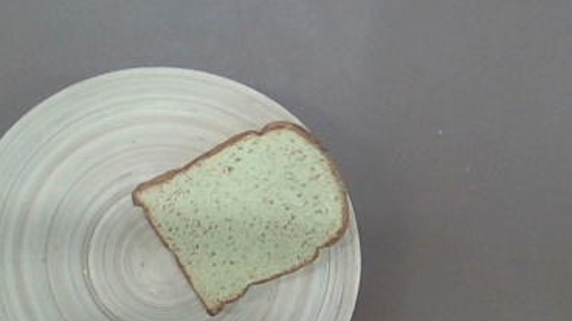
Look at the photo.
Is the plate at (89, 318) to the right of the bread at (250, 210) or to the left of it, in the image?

Left.

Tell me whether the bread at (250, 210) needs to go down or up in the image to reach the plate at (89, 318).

Down.

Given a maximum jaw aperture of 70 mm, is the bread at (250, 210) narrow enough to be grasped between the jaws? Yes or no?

No.

